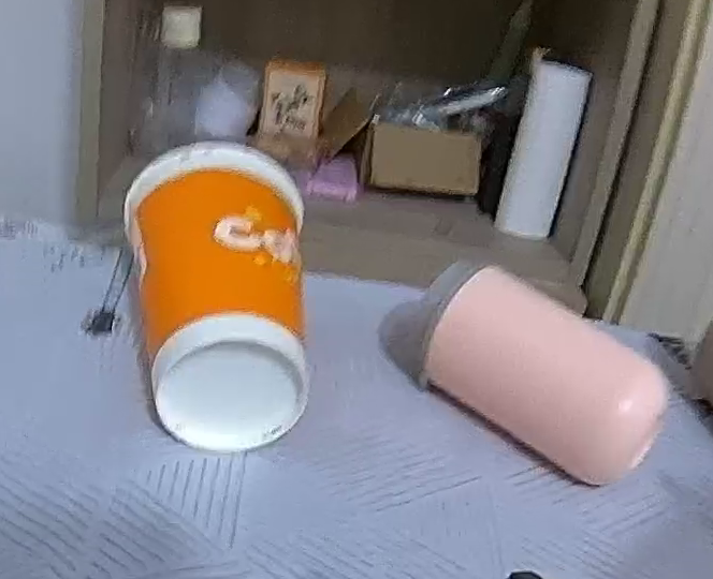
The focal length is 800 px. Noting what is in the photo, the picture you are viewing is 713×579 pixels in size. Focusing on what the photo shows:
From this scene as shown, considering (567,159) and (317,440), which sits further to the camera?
(567,159)

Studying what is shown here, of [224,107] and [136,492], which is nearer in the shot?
[136,492]

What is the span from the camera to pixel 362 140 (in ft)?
2.814

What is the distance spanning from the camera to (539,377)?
0.332 metres

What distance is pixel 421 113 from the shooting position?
87.3cm

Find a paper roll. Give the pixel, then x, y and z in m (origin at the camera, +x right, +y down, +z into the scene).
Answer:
[544, 149], at (0.189, -0.141, 0.778)

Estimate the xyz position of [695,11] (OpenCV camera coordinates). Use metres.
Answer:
(0.291, -0.239, 0.608)

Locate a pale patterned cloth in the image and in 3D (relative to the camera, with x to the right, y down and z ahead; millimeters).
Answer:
[61,546], at (-99, 86, 249)

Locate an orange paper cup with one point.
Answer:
[222,299]

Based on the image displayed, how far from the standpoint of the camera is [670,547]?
1.020 feet

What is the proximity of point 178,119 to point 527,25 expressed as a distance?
1.366ft

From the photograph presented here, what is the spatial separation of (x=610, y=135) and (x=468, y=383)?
0.455 metres

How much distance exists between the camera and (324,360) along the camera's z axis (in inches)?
15.16

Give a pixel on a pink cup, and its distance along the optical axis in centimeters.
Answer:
[534,374], 33.3 centimeters

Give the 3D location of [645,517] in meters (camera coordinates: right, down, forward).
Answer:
(0.130, 0.095, 0.326)

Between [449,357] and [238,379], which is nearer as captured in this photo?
[238,379]

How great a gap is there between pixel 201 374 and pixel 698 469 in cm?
24.7

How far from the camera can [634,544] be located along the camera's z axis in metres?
0.309

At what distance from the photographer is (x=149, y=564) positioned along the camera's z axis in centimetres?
25.1

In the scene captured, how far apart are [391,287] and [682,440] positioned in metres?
0.185

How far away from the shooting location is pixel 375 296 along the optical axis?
1.481ft
